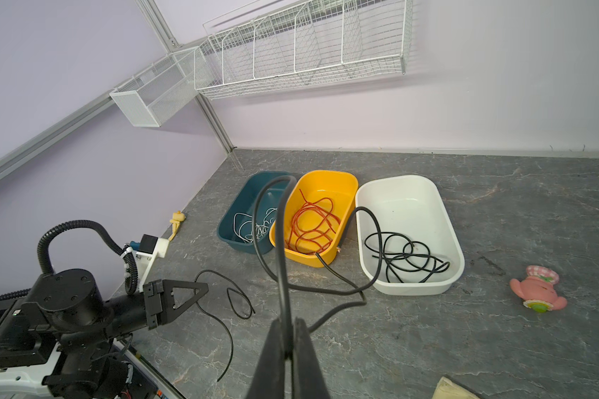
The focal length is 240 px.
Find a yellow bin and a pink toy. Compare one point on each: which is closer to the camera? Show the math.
Yellow bin: at (332, 184), depth ≈ 65.3 cm
Pink toy: at (535, 290), depth ≈ 35.3 cm
Comparison: 35.3 < 65.3
Answer: pink toy
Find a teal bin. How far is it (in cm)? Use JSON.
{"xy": [243, 203], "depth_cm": 72.3}
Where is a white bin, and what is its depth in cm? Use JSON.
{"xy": [403, 199], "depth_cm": 56.3}
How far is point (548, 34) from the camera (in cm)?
43.1
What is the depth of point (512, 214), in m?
0.467
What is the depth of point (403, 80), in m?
0.595
